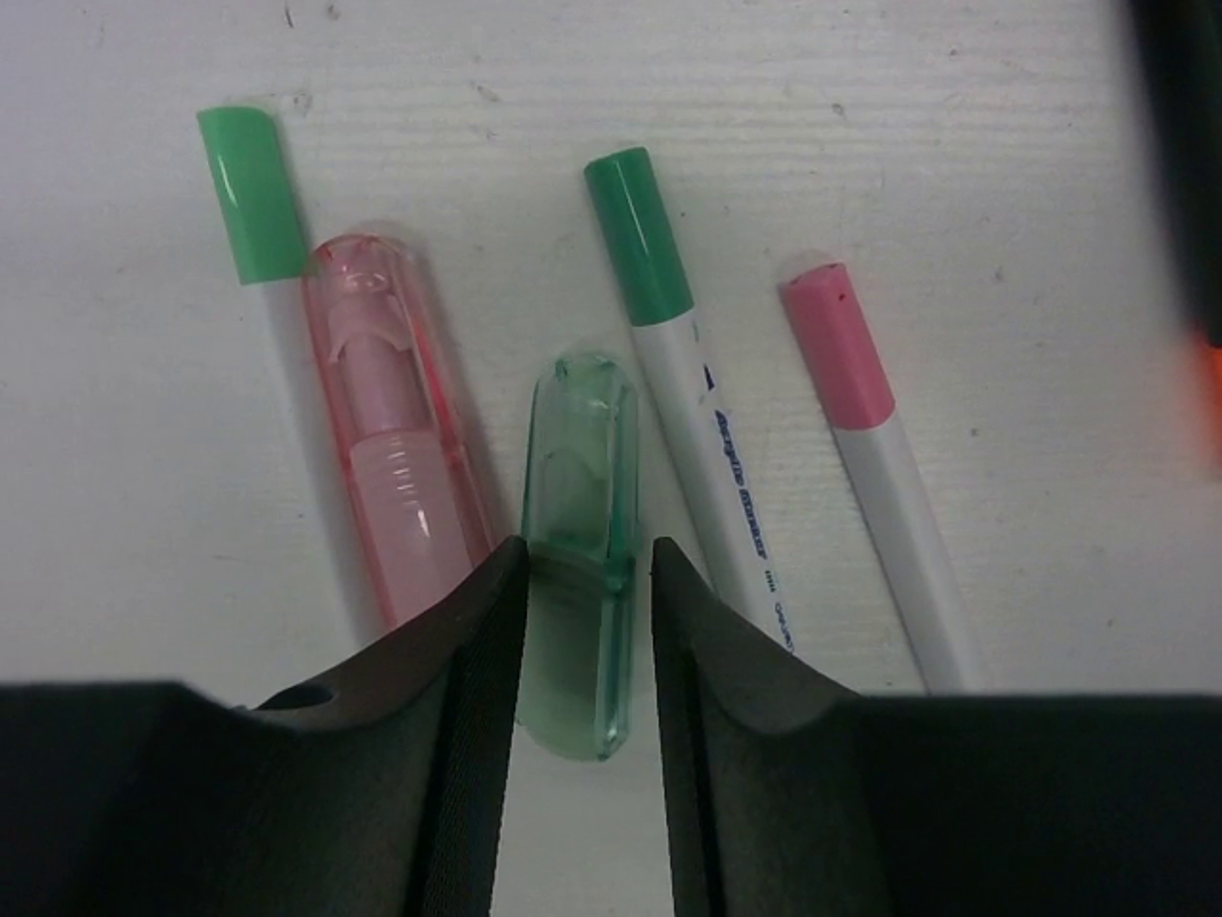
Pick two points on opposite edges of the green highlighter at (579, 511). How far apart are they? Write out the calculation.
Real span ≈ 8.7 cm
Edge pixels: (574, 761), (583, 352)
Span in the image = sqrt((583 - 574)^2 + (761 - 352)^2) = 409 px
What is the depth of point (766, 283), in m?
0.143
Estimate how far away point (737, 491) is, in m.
0.148
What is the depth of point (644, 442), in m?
0.151
